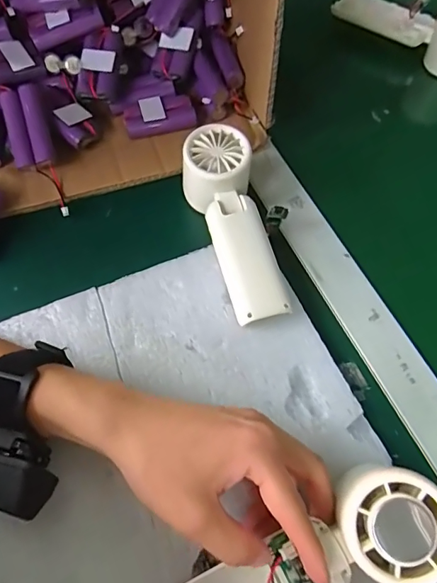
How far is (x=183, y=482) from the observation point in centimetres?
21.9

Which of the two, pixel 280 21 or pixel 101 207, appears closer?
pixel 280 21

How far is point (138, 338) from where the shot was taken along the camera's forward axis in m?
0.331

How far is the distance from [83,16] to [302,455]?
15.97 inches

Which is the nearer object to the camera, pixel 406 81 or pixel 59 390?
pixel 59 390

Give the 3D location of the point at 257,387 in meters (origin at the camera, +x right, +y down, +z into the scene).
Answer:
(0.028, 0.069, 0.315)

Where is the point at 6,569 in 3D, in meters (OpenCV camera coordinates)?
(-0.127, 0.167, 0.257)

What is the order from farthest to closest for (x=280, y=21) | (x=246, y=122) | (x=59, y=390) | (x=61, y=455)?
(x=246, y=122), (x=280, y=21), (x=61, y=455), (x=59, y=390)

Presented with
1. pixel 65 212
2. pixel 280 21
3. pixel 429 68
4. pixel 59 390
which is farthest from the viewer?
pixel 429 68

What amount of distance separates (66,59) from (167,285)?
0.798 feet

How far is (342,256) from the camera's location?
0.381 meters

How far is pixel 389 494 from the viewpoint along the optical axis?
22.7 centimetres

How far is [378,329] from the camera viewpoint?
0.347m

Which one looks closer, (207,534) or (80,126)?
(207,534)

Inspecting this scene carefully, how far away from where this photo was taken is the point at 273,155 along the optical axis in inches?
17.10

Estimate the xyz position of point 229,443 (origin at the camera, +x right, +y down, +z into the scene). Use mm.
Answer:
(6, 80, 230)

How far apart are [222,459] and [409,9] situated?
52.4 centimetres

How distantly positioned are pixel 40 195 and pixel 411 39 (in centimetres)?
41.3

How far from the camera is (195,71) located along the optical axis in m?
0.435

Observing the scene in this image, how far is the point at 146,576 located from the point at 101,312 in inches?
7.16

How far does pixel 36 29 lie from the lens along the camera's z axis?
16.15 inches

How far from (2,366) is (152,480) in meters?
0.113

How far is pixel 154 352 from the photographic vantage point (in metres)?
0.326
